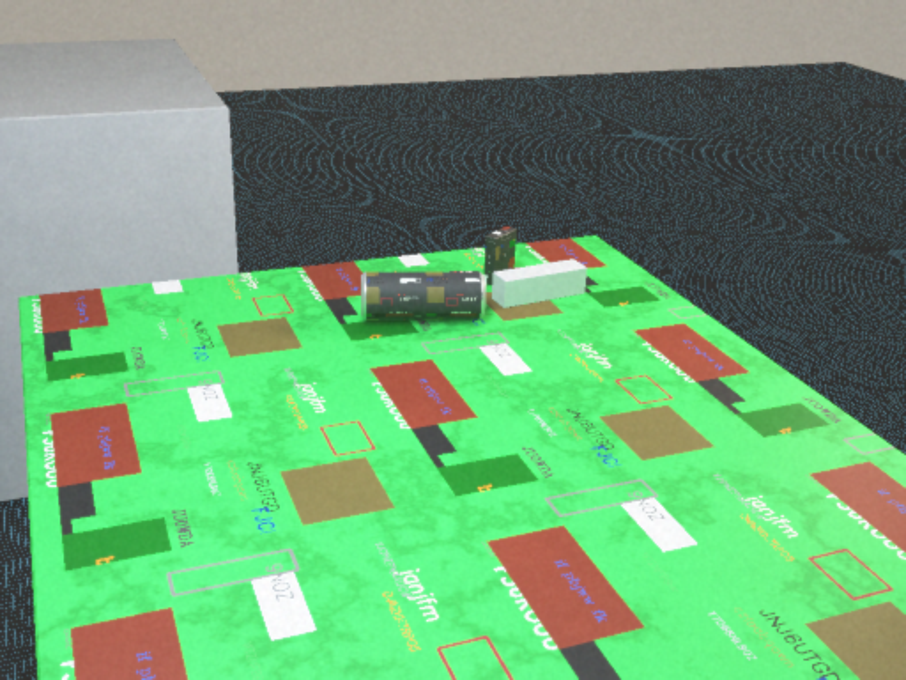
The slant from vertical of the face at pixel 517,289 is 1°.
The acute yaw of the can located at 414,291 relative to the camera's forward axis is 84°.
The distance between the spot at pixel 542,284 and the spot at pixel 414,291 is 16.5cm.
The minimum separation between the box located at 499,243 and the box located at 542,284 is 3.1cm.
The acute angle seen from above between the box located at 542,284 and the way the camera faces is 62°.
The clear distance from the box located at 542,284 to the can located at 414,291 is 2.6cm.
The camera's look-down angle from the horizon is 26°.
